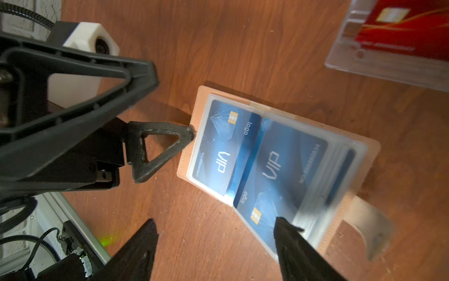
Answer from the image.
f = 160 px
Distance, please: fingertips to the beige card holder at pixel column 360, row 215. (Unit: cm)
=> About 11.8 cm
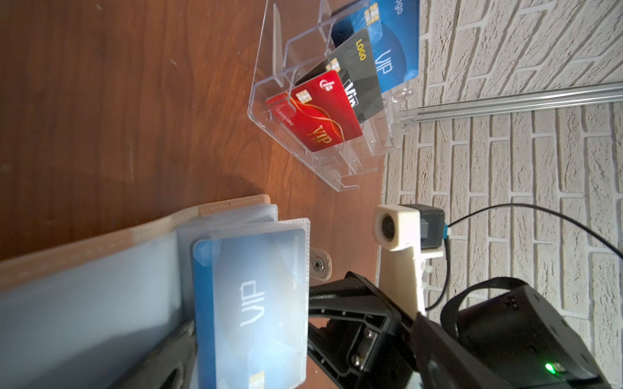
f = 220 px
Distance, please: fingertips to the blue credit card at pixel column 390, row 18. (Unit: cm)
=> About 18.9 cm
